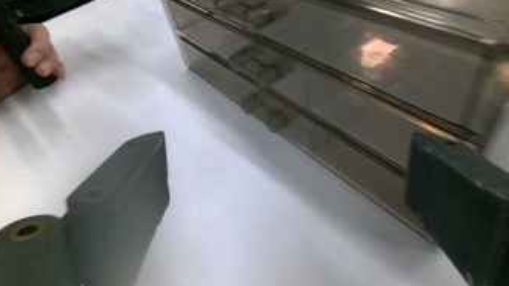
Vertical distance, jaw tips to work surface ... 2.9 inches
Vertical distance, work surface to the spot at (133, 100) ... 0.0 inches
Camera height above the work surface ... 6.3 inches
